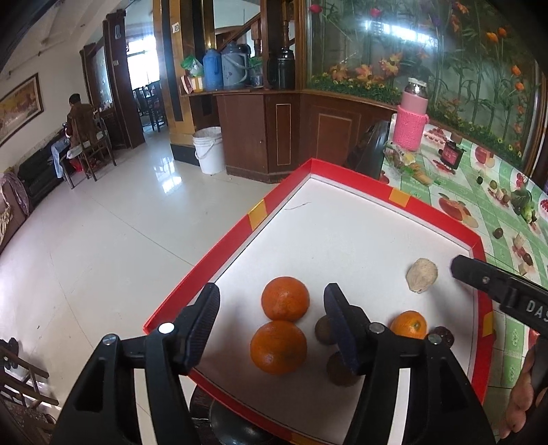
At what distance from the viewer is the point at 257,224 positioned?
7.70 inches

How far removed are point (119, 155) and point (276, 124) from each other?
2.69 m

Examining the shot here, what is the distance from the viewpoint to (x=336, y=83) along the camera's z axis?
106.8 centimetres

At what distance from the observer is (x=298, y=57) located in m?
1.00

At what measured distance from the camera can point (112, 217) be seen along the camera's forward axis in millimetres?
1429

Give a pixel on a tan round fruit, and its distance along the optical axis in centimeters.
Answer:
[422, 275], 14.5 centimeters

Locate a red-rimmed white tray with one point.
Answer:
(343, 171)

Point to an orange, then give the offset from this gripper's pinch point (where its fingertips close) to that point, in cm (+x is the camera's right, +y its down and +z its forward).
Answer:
(285, 299), offset (0.9, 0.7, -0.3)

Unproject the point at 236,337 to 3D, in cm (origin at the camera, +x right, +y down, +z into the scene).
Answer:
(-2.5, 7.5, 13.5)

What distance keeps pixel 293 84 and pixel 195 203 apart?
1101 millimetres

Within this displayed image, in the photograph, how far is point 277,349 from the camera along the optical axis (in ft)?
0.34

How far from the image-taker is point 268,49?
1023 mm

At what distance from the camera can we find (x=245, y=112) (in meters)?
1.29

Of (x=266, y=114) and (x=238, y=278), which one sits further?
(x=266, y=114)

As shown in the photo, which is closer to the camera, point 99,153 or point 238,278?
point 238,278

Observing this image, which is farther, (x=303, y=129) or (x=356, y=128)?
(x=303, y=129)

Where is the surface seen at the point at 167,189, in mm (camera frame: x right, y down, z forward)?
(-911, -367, 1662)

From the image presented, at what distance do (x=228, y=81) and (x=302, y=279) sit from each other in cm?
149.2

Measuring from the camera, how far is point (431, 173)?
0.34 m

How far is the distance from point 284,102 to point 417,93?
3.516ft
